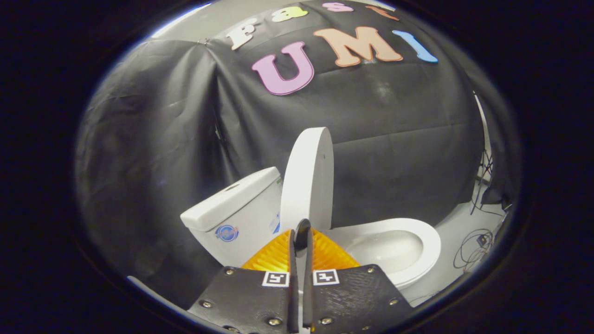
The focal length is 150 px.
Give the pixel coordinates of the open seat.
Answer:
(429, 243)

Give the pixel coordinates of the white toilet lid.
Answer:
[308, 178]

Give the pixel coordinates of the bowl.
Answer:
(385,248)

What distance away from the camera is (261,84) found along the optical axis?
2.261 ft

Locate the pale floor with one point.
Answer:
[456, 218]

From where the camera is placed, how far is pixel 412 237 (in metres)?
0.35

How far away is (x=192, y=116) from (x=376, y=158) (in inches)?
34.73

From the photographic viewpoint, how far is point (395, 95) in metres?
0.49

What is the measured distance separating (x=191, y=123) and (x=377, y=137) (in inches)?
33.30

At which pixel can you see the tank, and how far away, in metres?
(236, 208), 0.279 metres

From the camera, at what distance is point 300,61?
0.56 metres

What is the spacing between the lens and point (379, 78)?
1.584ft

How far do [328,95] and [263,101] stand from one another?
34.8 centimetres

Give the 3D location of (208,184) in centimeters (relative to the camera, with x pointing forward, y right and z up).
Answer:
(56.8, -40.0, -5.6)

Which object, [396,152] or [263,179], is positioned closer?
[263,179]

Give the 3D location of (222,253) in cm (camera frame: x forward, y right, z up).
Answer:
(22.7, -15.4, -17.8)

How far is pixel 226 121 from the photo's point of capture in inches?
27.10

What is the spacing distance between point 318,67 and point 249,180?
2.193 feet

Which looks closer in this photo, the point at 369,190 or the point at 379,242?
the point at 379,242

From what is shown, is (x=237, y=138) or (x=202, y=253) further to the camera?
(x=237, y=138)

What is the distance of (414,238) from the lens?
1.113ft

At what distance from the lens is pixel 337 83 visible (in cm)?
56.7
